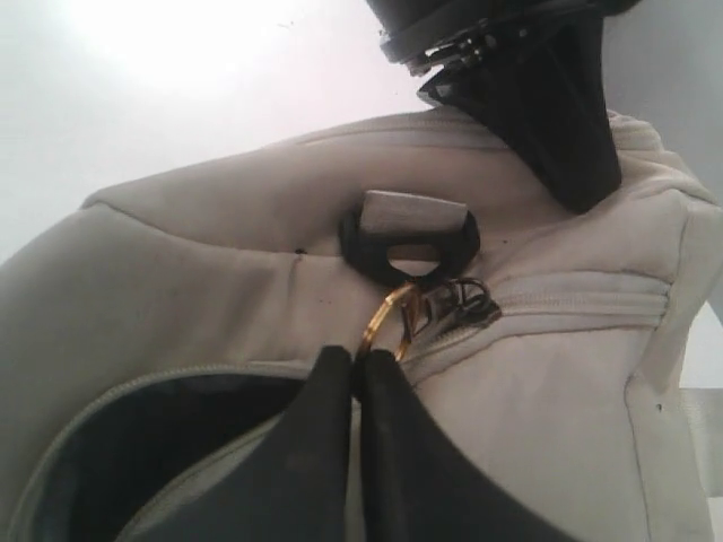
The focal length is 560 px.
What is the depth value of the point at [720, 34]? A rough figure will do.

69 cm

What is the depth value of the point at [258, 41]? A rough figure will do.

45 cm

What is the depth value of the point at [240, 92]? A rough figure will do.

41 cm

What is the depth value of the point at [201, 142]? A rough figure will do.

38 cm

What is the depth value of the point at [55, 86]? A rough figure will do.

37 cm

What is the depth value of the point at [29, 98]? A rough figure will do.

36 cm

